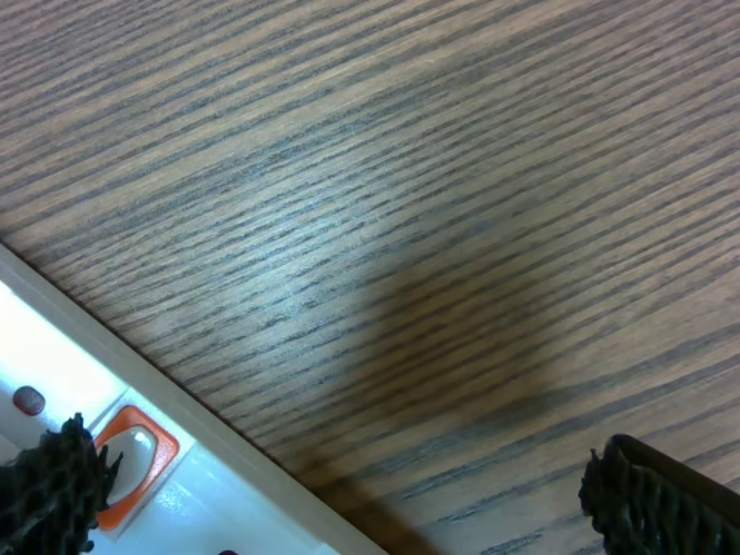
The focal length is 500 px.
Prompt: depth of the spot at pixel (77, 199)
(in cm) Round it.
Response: 13 centimetres

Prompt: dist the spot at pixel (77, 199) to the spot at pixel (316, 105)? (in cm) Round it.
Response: 7 centimetres

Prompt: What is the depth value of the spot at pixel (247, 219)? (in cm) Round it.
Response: 13 centimetres

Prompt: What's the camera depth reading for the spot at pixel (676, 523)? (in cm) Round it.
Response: 8 centimetres

